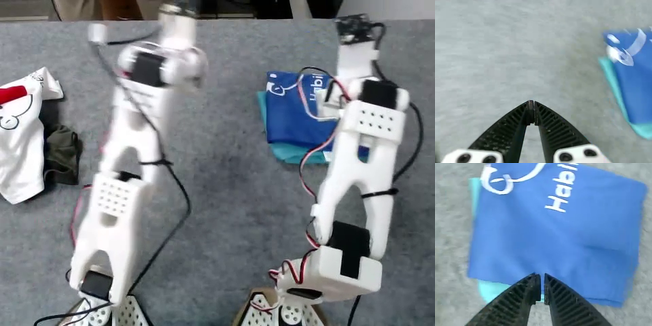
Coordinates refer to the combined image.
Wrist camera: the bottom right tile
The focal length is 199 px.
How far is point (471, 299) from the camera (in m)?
0.233
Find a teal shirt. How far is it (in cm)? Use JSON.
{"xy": [489, 290], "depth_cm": 21.5}
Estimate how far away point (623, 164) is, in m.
0.262
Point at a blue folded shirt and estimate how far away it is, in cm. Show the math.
Pixel: (560, 238)
Edge pixels: (474, 209), (639, 242)
Size in the image = sqrt((639 - 474)**2 + (242 - 209)**2) = 168 px
True size ~ 19.8 cm
Distance = focal length * true size / size in the image = 199 * 19.8 / 168 = 23.5 cm
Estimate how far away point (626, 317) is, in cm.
25.6
